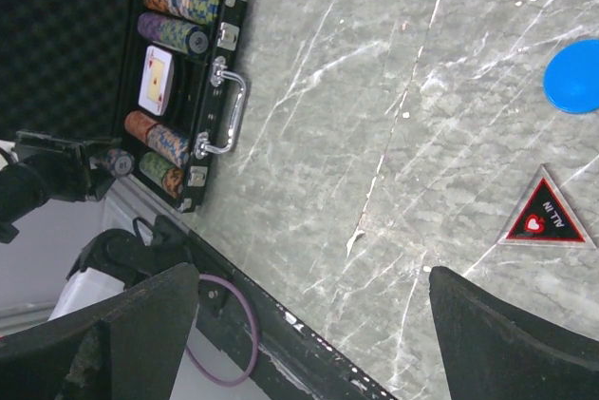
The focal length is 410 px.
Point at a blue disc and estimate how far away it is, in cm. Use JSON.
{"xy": [587, 69], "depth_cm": 28.6}
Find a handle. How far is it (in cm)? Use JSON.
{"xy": [220, 74], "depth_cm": 50.5}
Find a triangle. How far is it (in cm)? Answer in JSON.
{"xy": [542, 224], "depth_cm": 31.2}
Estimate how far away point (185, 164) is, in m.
0.547
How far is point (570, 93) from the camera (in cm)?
29.4
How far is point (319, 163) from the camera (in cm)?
45.1
